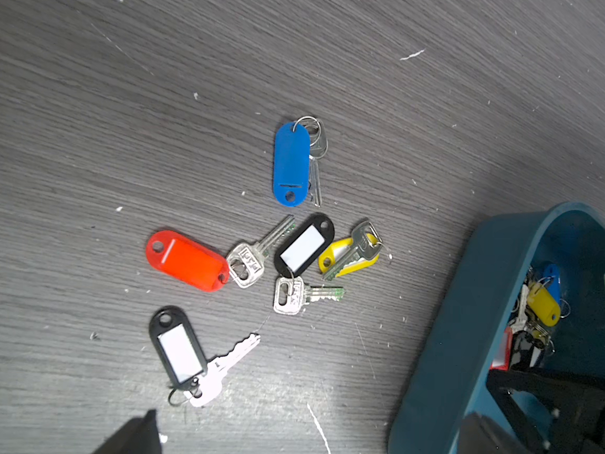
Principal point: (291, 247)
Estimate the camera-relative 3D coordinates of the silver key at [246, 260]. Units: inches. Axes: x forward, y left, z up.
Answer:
8.7, 1.3, -0.5
